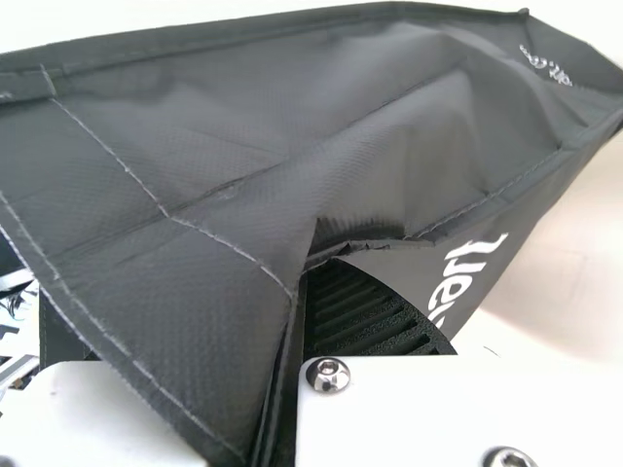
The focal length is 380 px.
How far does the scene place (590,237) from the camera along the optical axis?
14.87 inches

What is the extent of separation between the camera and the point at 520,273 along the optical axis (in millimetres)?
418

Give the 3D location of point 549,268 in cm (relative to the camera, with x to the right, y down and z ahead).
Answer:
(24.8, 3.7, 39.6)

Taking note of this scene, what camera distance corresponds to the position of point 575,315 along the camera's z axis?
14.23 inches

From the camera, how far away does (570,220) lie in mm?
399

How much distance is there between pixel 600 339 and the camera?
34.0 centimetres

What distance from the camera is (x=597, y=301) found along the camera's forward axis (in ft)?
1.16

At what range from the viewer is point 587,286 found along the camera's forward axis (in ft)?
1.19

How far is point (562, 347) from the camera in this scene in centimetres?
35.9

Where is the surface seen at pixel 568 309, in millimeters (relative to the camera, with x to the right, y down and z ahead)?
(249, 75, 368)

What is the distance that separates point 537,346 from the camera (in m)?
0.37
